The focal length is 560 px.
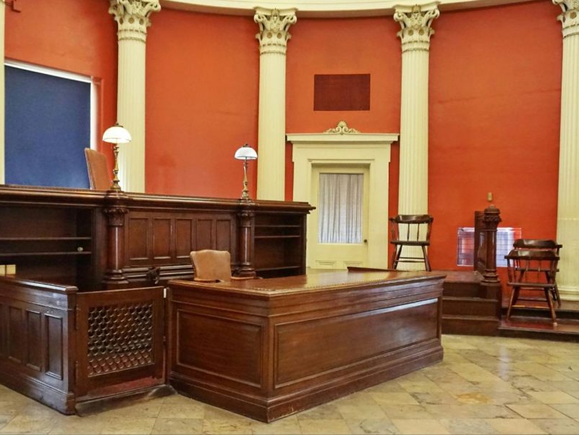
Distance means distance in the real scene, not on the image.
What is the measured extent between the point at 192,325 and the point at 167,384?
1.59ft

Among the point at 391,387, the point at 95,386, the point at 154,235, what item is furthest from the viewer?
the point at 154,235

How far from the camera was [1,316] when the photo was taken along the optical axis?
13.2 feet

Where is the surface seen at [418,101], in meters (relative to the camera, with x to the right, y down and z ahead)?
(2.04, -1.84, 9.18)

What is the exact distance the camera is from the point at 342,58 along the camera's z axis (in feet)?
31.1

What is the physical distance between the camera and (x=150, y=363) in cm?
394

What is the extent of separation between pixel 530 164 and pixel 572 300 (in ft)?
6.94

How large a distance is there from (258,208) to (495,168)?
431 cm

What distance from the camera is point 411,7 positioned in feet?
29.9

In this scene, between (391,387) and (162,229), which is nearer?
(391,387)

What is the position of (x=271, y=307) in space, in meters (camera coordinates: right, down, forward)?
(-0.12, 0.57, 3.52)

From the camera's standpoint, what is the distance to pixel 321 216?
9714 millimetres

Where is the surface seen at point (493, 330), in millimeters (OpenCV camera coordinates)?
(2303, 1277, 6611)

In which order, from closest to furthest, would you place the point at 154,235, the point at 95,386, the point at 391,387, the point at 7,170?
the point at 95,386
the point at 391,387
the point at 154,235
the point at 7,170

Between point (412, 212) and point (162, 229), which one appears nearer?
point (162, 229)

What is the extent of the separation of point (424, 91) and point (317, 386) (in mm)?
6500

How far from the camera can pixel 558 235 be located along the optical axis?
8660 mm

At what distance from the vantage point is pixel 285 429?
3.38 m

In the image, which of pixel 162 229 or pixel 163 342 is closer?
pixel 163 342

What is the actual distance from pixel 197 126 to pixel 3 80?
3111mm

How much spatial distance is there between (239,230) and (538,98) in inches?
209

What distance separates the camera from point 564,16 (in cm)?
866

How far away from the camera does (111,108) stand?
8538mm
